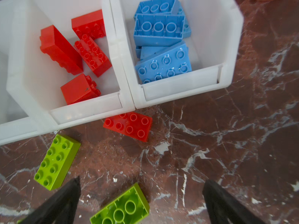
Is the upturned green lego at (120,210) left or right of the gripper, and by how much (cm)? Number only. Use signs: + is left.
2.1
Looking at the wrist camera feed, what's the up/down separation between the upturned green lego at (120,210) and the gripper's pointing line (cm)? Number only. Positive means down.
7.7
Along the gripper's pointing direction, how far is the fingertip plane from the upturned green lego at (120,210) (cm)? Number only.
2.4
